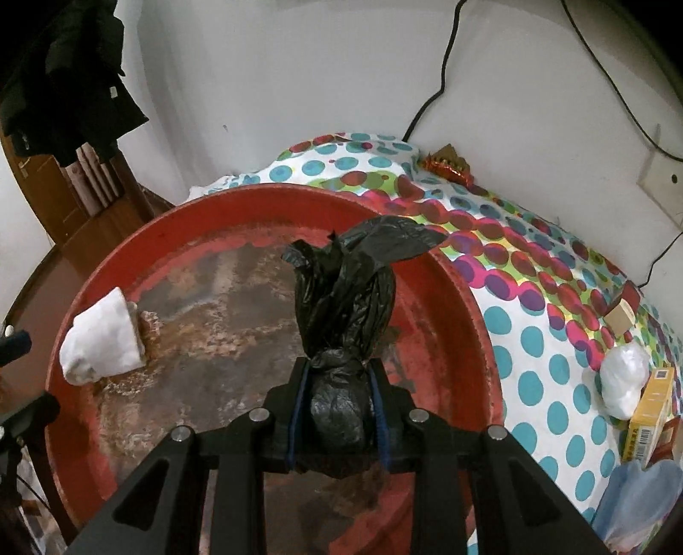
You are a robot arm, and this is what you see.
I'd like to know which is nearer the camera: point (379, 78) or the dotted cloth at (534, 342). dotted cloth at (534, 342)
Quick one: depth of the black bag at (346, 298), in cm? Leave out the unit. 10.5
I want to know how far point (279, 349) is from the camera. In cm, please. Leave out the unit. 16.4
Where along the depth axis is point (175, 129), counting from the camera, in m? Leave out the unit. 0.626
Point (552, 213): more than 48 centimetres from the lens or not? no
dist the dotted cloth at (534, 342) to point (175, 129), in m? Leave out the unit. 1.024
